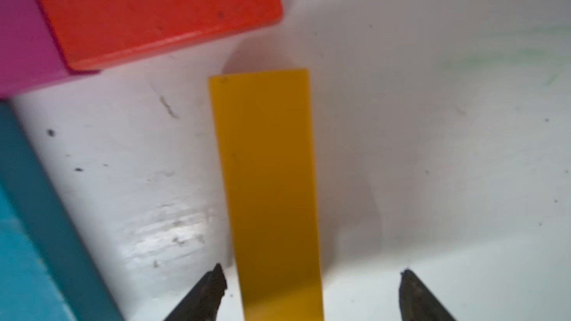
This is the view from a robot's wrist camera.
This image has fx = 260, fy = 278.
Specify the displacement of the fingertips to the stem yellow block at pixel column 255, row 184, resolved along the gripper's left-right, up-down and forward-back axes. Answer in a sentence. To land the fingertips on the stem yellow block at pixel column 255, row 184, translate the gripper 1.5 centimeters left, 4.2 centimeters up and 0.0 centimeters forward.
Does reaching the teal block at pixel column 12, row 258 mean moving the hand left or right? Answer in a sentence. To bring the tool in line with the teal block at pixel column 12, row 258, nudge it left.
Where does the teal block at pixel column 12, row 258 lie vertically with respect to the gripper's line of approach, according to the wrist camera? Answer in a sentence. On the wrist cam picture, the teal block at pixel column 12, row 258 is away from where the fingers aim, vertically, by 2.2 centimeters up.
